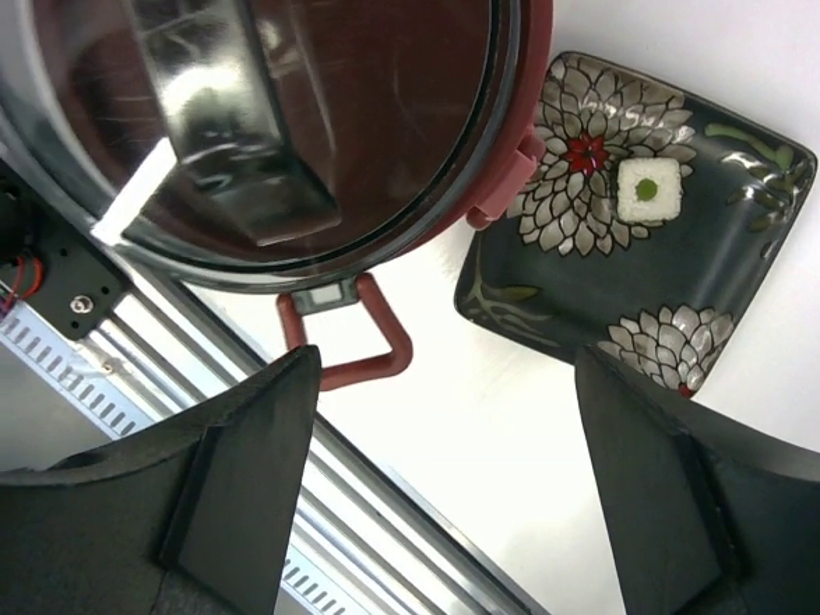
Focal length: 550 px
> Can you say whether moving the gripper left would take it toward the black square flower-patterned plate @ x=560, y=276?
No.
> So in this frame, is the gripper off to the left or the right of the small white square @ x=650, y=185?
Left.
